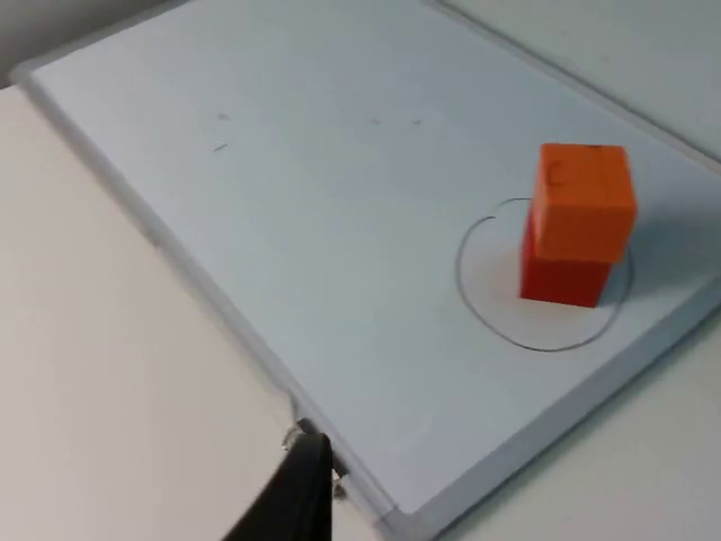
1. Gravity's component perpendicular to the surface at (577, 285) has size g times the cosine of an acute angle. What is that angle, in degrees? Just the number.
88
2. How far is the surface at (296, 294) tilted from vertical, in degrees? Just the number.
89
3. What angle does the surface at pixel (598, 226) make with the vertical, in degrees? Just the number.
1
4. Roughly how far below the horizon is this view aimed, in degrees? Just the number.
50
